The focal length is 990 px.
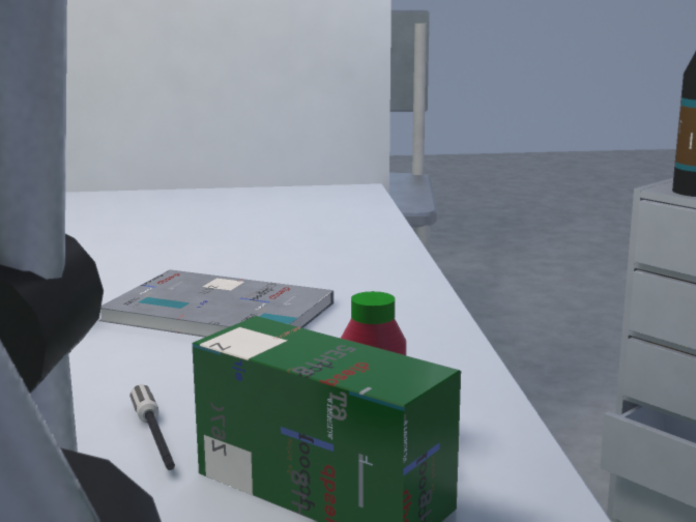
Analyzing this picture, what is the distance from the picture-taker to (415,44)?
7.626 feet

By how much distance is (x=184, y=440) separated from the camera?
68.6 cm

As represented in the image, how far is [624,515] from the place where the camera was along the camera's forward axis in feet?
5.682

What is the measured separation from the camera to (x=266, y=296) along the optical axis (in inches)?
36.93

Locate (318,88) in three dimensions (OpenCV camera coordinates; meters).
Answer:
(-0.043, -0.249, 1.425)

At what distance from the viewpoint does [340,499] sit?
57.0 centimetres

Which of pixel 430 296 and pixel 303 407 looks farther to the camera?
pixel 430 296

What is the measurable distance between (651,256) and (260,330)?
3.612 feet

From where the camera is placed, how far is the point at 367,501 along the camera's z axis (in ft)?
1.830

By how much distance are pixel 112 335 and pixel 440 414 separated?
0.415 meters

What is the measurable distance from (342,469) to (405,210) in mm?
1525

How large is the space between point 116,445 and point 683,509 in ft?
4.040

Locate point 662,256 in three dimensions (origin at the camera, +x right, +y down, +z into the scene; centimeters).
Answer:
(50.2, -0.7, 157.4)

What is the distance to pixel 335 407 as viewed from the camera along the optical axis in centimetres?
55.5

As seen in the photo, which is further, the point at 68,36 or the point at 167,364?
the point at 68,36

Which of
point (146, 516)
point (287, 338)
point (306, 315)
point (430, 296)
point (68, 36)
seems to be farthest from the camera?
point (68, 36)

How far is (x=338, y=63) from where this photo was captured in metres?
1.418
